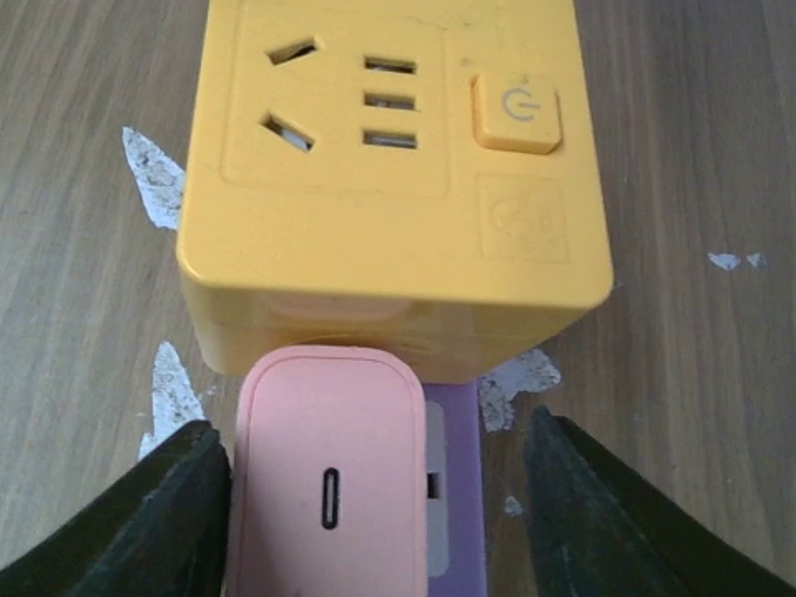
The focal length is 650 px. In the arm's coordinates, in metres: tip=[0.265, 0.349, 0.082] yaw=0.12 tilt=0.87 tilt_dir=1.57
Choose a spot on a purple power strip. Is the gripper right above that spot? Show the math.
Purple power strip: pixel (457, 544)
Going straight down, the gripper lands at: (379, 455)
Offset right in the picture ≈ 0.021 m
Offset up in the picture ≈ -0.014 m
Picture right, in the arm's axes = (cos(yaw), sin(yaw)) = (cos(0.12), sin(0.12)) = (0.993, 0.120)
Picture up, in the arm's axes = (-sin(yaw), cos(yaw)) = (-0.120, 0.993)
Move = offset right * picture right + offset up * picture up = 0.021 * (0.993, 0.120) + (-0.014) * (-0.120, 0.993) = (0.023, -0.011) m
Target = tip + move = (0.265, 0.349) + (0.023, -0.011) = (0.288, 0.338) m
Length of the move = sqrt(0.023^2 + (-0.011)^2) = 0.025 m
Lined up (within 0.02 m)? 0.025 >= 0.02, so no
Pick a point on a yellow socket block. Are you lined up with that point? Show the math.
Yellow socket block: pixel (394, 195)
Going straight down, the gripper lands at: (379, 455)
Offset right in the picture ≈ -0.001 m
Offset up in the picture ≈ 0.032 m
Picture right, in the arm's axes = (cos(yaw), sin(yaw)) = (cos(0.12), sin(0.12)) = (0.993, 0.120)
Picture up, in the arm's axes = (-sin(yaw), cos(yaw)) = (-0.120, 0.993)
Move = offset right * picture right + offset up * picture up = -0.001 * (0.993, 0.120) + 0.032 * (-0.120, 0.993) = (-0.005, 0.032) m
Target = tip + move = (0.265, 0.349) + (-0.005, 0.032) = (0.260, 0.381) m
Length of the move = sqrt((-0.005)^2 + 0.032^2) = 0.032 m
Lined up (within 0.02 m)? 0.032 >= 0.02, so no
